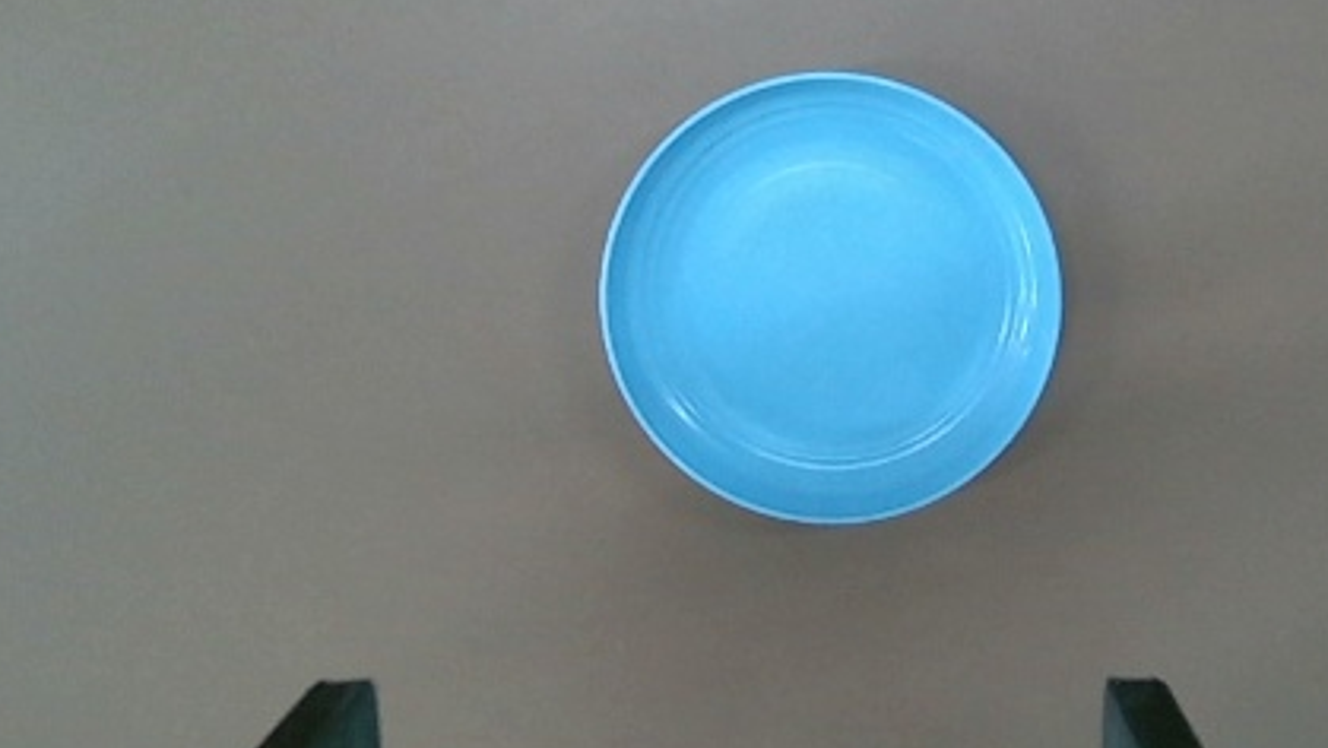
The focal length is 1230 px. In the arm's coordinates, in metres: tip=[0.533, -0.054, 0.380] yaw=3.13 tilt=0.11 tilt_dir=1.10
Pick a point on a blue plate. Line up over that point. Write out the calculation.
Blue plate: at (831, 302)
Where the gripper would land: (838, 223)
Gap right in the image ≈ -0.005 m
Gap up in the image ≈ -0.035 m
Image right, in the arm's axes = (cos(yaw), sin(yaw)) = (cos(3.13), sin(3.13)) = (-1.000, 0.012)
Image up, in the arm's axes = (-sin(yaw), cos(yaw)) = (-0.012, -1.000)
Move = gap right × image right + gap up × image up = -0.005 × (-1.000, 0.012) + (-0.035) × (-0.012, -1.000) = (0.005, 0.035) m
Target = tip + move = (0.533, -0.054) + (0.005, 0.035) = (0.538, -0.019) m
Length of the move = √(0.005² + 0.035²) = 0.035 m
Already lined up (within 0.02 m)? 0.035 ≥ 0.02, so no
